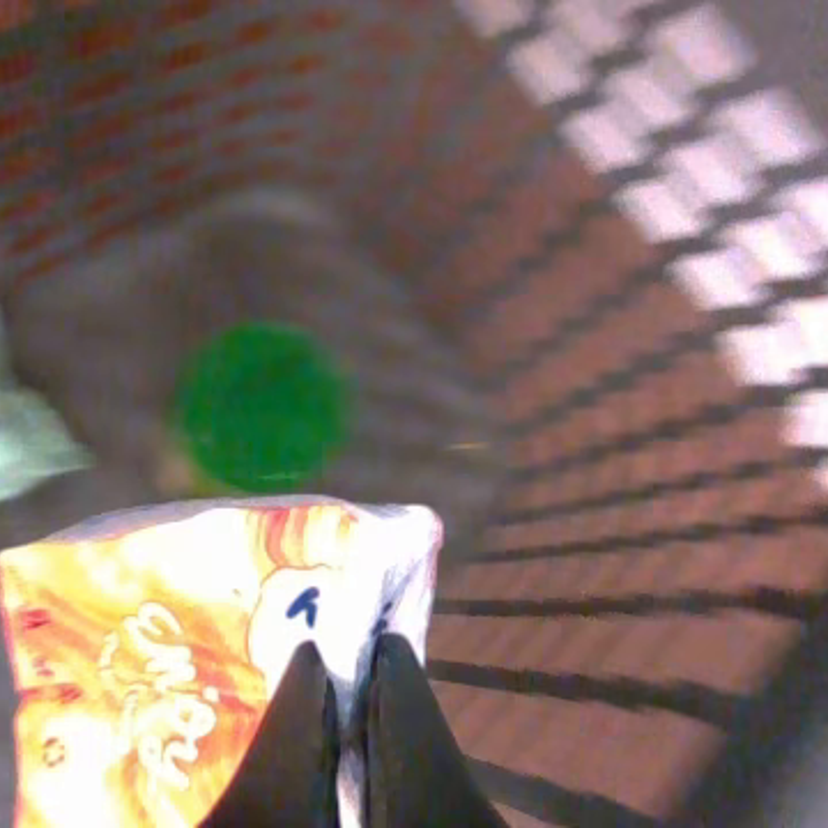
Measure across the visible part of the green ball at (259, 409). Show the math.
Real size ~ 6.7 cm
Edge pixels: (178, 409), (346, 409)
Size in the image = 346 - 178 = 168 px
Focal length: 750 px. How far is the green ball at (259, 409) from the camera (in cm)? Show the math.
Depth = focal length * real size / size in the image = 750 * 6.7 / 168 = 29.9 cm
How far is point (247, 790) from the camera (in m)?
0.063
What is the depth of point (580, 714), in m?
0.202
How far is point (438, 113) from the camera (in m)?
0.340
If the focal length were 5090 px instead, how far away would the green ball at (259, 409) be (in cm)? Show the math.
Depth = focal length * real size / size in the image = 5090 * 6.7 / 168 = 203.0 cm
